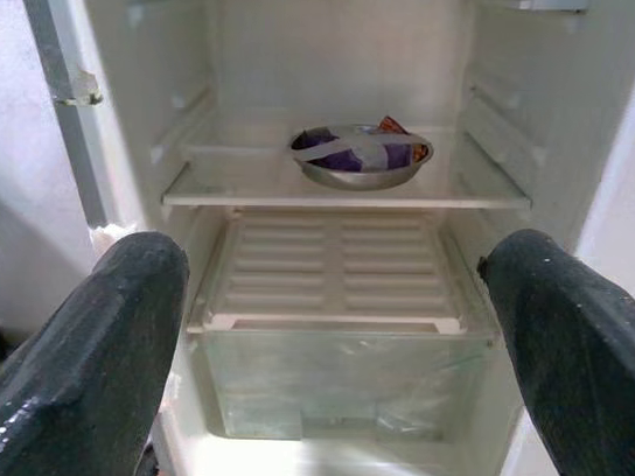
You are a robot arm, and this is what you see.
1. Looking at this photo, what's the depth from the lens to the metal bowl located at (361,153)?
The distance from the camera to the metal bowl located at (361,153) is 20.2 inches.
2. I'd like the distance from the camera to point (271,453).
The camera is separated from point (271,453) by 27.0 inches.
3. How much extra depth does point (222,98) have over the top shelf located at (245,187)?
The depth of point (222,98) minus the depth of the top shelf located at (245,187) comes out to 6.8 inches.
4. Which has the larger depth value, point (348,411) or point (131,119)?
Out of point (348,411) and point (131,119), the one further from the camera is point (348,411).
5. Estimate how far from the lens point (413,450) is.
Looking through the camera, point (413,450) is about 27.2 inches away.
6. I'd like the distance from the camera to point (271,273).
Point (271,273) is at a depth of 25.1 inches.
